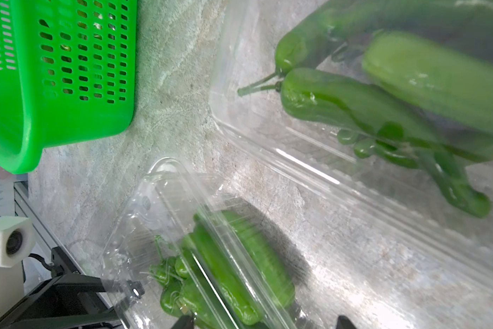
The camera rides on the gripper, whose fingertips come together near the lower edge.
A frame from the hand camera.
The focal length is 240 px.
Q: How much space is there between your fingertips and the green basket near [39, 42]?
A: 22.4 cm
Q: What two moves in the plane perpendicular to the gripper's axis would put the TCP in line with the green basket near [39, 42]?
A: 15.7 cm left, then 10.2 cm up
